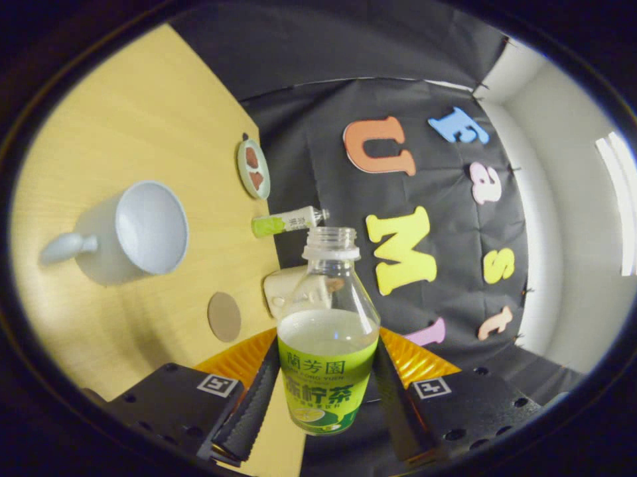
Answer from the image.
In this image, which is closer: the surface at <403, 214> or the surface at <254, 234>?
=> the surface at <254, 234>
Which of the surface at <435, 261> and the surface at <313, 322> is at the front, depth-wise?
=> the surface at <313, 322>
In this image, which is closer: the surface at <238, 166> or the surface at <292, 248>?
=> the surface at <238, 166>
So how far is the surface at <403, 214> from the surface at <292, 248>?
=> 44.1 cm
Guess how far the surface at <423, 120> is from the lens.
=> 75.2 cm
